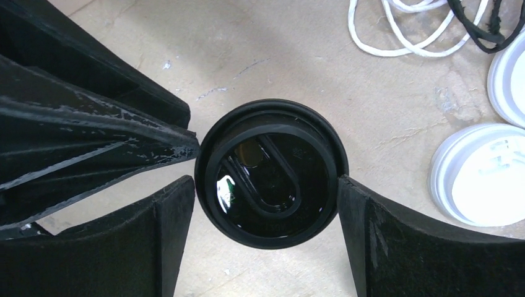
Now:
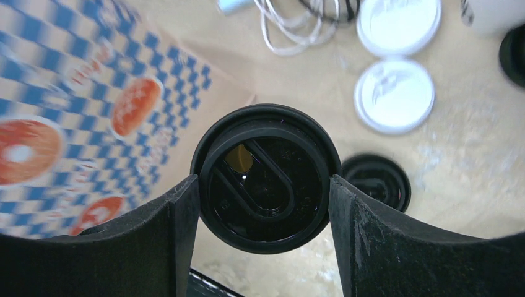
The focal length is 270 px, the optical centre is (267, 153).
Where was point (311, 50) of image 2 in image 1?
[410, 61]
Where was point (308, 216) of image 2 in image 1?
moved
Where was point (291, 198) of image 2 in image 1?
moved
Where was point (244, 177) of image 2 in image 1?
moved
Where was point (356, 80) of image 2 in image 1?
[452, 133]
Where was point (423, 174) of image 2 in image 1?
hidden
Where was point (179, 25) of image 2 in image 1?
out of view
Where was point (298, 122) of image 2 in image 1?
moved
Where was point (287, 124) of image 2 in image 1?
moved
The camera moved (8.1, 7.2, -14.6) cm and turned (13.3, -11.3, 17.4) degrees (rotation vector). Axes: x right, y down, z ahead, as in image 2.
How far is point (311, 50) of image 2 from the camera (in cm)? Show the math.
Same point in image 1: (410, 61)
Lens distortion: small
Corrected for the turn = (410, 61) rotated by (-13.3, 11.3, -17.4) degrees = (444, 72)
Disparity in x = 444 − 311 = 133 px
Pixels from centre = 444 − 267 = 177 px
Depth = (focal length × move right − pixels from centre × move ahead) / disparity = (270 × 8.1 − 177 × (-14.6)) / 133 = (2187 − (-2584.2)) / 133 = 4771.2 / 133 = 35.9 cm
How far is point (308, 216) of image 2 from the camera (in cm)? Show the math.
Same point in image 1: it moved, so can't triangulate
Estimated depth ≈ 15.8 cm
